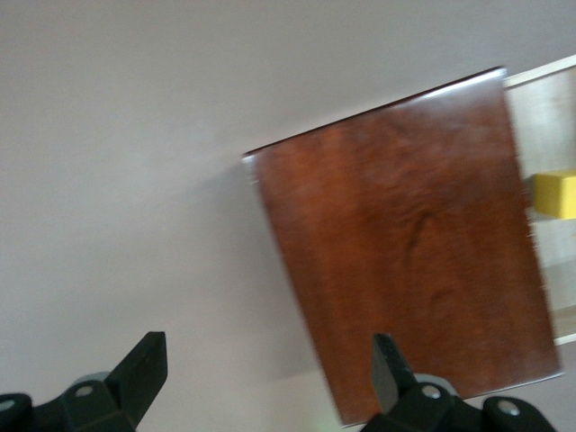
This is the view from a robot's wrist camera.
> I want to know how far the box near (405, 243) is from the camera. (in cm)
36.1 cm.
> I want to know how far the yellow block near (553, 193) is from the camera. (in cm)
51.2 cm.
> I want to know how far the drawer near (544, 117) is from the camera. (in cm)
52.6 cm.
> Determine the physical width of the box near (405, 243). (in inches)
9.8 in.
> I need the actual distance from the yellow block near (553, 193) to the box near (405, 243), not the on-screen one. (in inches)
12.5 in.
